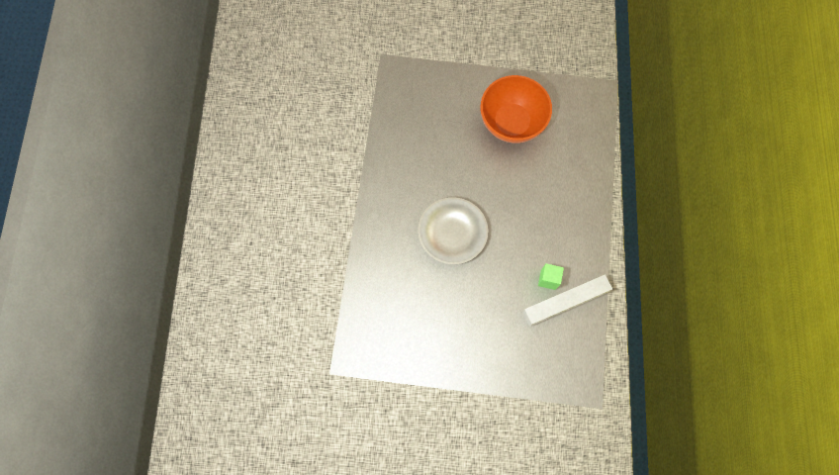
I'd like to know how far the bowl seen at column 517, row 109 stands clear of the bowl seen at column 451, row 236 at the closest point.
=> 11.5 centimeters
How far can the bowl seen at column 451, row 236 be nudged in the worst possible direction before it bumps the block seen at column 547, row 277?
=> 9.4 centimeters
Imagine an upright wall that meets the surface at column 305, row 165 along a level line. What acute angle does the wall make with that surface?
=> 90 deg
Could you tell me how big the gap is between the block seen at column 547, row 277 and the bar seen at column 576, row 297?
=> 1.1 centimeters
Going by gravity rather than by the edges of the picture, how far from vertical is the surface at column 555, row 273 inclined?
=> 90 deg
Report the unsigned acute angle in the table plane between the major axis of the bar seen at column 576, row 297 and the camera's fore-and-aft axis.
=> 66 deg
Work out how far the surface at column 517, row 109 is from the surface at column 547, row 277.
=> 29.9 centimeters
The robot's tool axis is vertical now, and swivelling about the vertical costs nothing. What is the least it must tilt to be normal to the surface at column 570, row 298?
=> 0 deg
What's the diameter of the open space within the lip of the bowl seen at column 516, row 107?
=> 10.8 centimeters
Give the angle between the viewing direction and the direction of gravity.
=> 17 deg
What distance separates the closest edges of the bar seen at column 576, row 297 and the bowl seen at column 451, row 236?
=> 10.7 centimeters
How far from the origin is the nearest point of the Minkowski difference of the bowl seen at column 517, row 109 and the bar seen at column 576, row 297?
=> 24.0 centimeters
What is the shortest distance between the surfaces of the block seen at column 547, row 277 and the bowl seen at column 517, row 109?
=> 20.1 centimeters
